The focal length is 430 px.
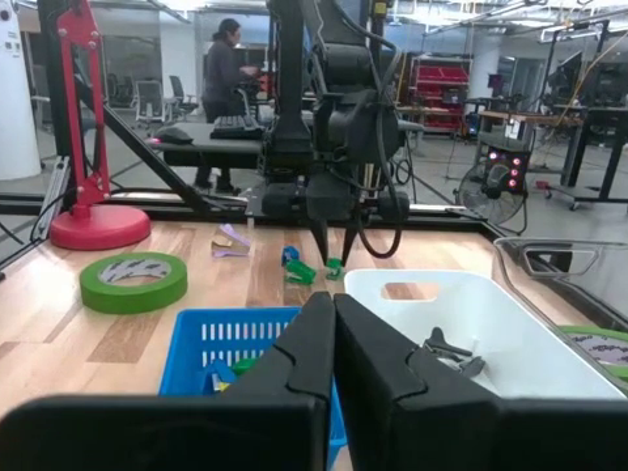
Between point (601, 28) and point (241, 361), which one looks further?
point (601, 28)

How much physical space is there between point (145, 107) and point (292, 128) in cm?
364.7

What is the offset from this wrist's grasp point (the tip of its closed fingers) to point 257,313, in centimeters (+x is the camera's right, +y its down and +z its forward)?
(-5.5, 4.8, 25.3)

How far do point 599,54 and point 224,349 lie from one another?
4.195 meters

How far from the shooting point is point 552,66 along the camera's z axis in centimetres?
391.0

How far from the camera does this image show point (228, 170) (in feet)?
3.776

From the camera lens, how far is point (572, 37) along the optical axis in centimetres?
380.9

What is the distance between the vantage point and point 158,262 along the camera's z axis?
0.519 meters

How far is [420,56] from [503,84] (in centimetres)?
82.2

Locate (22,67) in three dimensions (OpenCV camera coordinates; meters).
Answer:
(-2.282, -1.317, 3.205)

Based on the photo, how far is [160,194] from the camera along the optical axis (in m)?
0.792

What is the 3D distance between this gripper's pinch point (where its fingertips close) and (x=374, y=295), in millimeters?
300

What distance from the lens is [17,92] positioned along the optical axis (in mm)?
3226

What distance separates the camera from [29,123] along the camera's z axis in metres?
3.328

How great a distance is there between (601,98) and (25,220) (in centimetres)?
423.4

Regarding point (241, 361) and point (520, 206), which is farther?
point (520, 206)

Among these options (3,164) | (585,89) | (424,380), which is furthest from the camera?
(585,89)

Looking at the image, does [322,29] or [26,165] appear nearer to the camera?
[322,29]

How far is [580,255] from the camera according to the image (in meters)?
0.469

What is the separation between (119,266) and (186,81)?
3.831m

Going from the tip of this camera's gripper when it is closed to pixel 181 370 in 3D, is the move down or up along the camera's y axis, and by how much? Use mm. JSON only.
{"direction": "down", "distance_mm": 79}

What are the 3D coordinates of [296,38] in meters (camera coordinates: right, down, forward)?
(-0.028, -0.306, 0.661)

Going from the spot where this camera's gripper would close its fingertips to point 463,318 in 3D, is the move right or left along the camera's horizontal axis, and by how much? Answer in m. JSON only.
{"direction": "right", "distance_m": 0.138}

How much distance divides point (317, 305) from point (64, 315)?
433 millimetres

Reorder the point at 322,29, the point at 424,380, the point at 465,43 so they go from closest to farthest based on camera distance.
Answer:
the point at 424,380, the point at 322,29, the point at 465,43

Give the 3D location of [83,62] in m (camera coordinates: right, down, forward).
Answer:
(-0.343, -0.257, 0.613)

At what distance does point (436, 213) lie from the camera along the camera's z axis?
0.823 m
